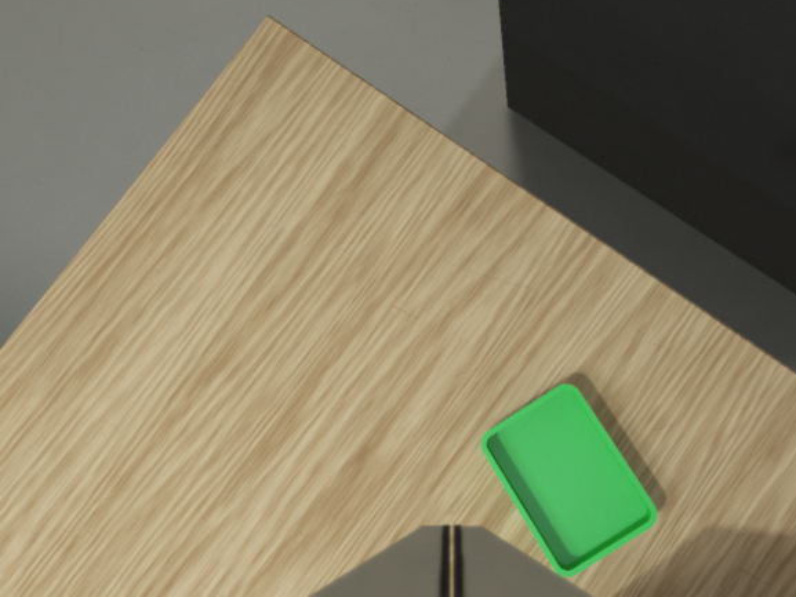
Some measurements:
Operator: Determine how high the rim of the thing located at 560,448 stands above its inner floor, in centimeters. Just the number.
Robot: 1.6
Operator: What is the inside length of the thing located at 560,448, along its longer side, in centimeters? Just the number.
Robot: 9.4
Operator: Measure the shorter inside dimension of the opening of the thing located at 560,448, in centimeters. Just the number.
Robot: 6.7
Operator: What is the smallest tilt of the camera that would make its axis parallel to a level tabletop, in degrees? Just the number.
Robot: 76
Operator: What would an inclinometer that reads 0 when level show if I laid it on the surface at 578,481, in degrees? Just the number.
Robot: 0
